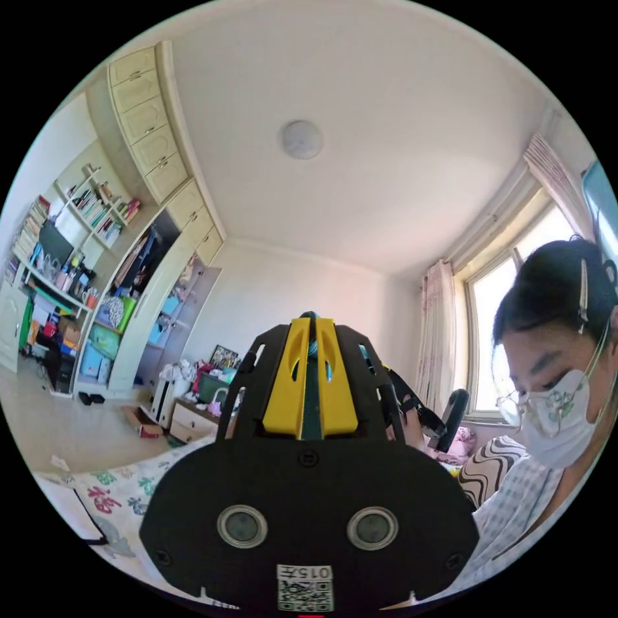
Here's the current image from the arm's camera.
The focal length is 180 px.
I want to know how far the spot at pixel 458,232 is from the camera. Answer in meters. 1.63 m
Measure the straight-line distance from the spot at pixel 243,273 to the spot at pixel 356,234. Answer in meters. 1.76 m
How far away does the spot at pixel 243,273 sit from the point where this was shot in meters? 2.72 m
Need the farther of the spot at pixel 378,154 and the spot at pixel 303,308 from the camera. the spot at pixel 303,308
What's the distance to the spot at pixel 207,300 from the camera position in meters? 2.52 m
